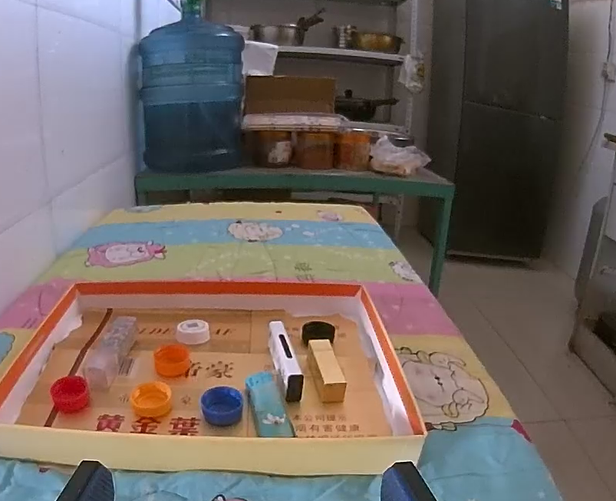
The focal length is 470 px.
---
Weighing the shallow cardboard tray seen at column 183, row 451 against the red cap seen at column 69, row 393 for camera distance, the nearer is the shallow cardboard tray.
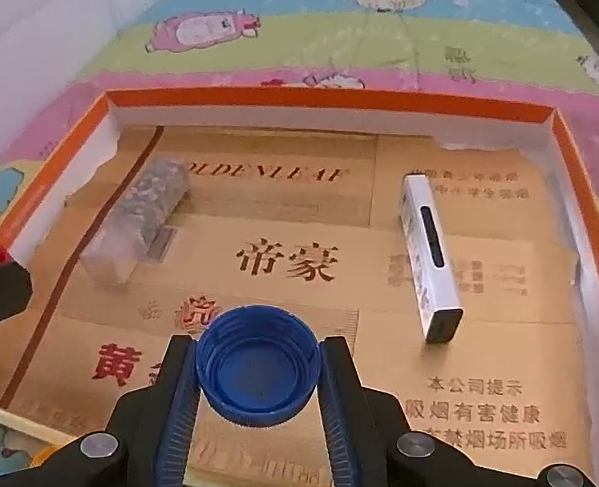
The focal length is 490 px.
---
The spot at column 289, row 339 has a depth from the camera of 0.12 m.
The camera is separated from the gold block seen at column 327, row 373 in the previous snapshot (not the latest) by 0.35 m.
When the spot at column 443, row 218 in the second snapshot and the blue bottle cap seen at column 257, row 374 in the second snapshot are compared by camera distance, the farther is the spot at column 443, row 218 in the second snapshot.
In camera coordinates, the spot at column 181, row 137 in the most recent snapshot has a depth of 0.32 m.
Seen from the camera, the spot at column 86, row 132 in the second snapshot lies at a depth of 0.30 m.
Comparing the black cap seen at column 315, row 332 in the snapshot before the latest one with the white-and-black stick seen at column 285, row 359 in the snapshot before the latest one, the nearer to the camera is the white-and-black stick.
